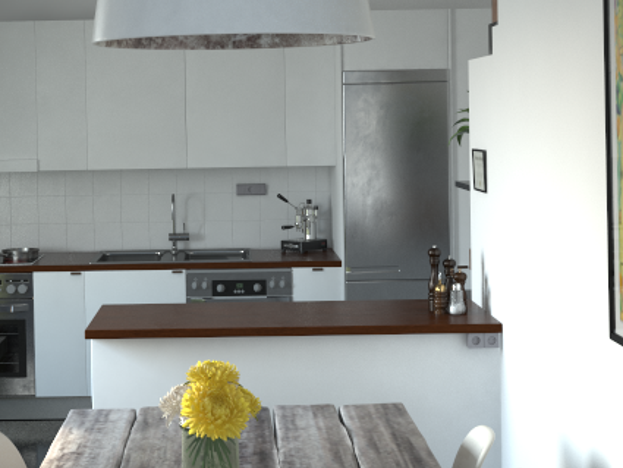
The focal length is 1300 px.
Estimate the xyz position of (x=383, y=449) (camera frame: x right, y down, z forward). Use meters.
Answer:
(0.21, 0.63, 3.89)

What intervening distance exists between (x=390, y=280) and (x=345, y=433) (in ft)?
11.7

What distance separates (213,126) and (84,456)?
4.18m

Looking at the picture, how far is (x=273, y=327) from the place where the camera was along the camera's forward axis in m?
5.27

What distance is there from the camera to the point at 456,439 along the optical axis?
541cm

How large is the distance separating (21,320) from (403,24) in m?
2.81

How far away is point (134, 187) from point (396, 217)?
1761 millimetres

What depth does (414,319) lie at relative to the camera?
5.45 m

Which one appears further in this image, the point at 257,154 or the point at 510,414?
the point at 257,154

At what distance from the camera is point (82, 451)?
12.7 ft

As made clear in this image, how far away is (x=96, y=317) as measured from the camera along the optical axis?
218 inches

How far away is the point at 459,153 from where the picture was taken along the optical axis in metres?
7.61

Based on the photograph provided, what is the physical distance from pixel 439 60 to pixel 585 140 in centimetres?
360

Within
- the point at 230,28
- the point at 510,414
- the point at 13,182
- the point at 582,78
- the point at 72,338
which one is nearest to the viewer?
the point at 230,28

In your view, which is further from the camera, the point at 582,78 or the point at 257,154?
the point at 257,154

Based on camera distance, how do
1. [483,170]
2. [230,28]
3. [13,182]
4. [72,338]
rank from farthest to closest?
1. [13,182]
2. [72,338]
3. [483,170]
4. [230,28]

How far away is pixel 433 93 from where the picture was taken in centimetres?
753

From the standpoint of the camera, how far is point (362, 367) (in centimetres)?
536

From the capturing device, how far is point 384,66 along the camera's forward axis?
7524 mm

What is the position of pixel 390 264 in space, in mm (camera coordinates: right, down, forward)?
(453, 174, 7606)

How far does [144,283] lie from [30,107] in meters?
1.28

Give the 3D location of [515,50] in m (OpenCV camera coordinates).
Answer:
(0.76, -0.69, 4.94)

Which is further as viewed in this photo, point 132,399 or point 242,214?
point 242,214
